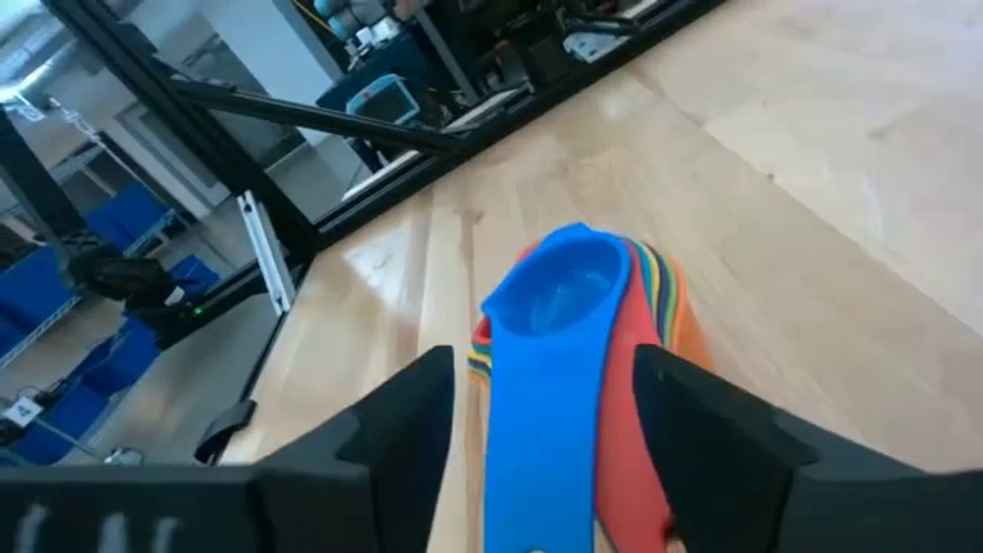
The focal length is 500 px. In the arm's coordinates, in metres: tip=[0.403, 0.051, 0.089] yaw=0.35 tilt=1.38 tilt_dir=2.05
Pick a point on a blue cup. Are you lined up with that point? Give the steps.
Blue cup: at (556, 289)
Where the gripper would land if lowered straight down: (610, 450)
Error right in the picture ~ -0.006 m
Error up in the picture ~ 0.077 m
Picture right, in the arm's axes = (cos(yaw), sin(yaw)) = (cos(0.35), sin(0.35)) = (0.939, 0.343)
Picture up, in the arm's axes = (-sin(yaw), cos(yaw)) = (-0.343, 0.939)
Move = error right * picture right + error up * picture up = -0.006 * (0.939, 0.343) + 0.077 * (-0.343, 0.939) = (-0.032, 0.070) m
New position = tip + move = (0.403, 0.051) + (-0.032, 0.070) = (0.371, 0.121) m
Length of the move = sqrt((-0.032)**2 + 0.070**2) = 0.077 m
Lined up (within 0.02 m)? 0.077 >= 0.02, so no
